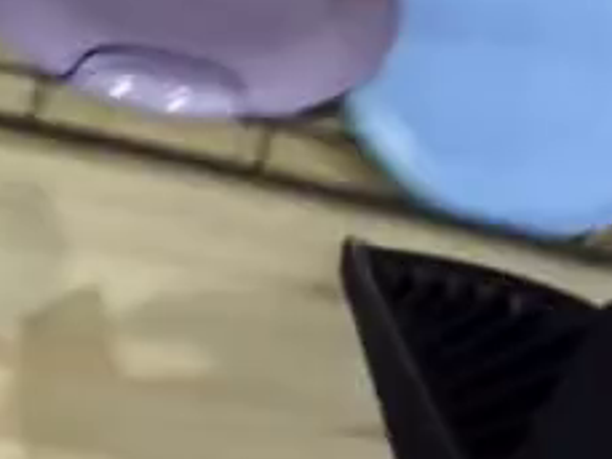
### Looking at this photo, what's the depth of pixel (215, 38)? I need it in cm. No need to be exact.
41 cm

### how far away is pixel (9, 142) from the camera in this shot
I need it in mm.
451 mm

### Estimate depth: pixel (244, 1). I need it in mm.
393 mm

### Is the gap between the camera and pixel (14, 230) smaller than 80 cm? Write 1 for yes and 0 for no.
1

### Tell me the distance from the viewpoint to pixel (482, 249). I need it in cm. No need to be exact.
50 cm

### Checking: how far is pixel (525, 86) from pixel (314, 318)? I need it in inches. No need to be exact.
6 in

